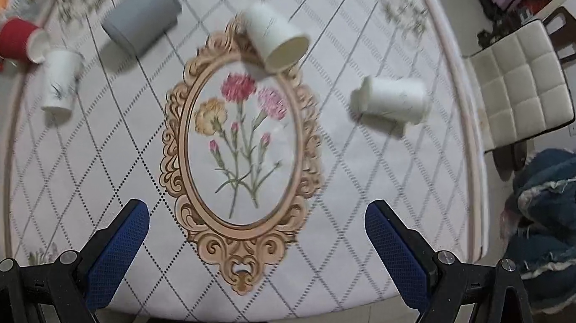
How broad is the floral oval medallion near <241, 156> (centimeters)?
About 24.3 centimeters

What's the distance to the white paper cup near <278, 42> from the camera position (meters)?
About 0.309 meters

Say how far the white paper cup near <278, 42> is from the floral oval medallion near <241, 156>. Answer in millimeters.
About 153 millimeters

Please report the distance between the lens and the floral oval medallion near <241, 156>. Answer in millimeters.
About 334 millimeters

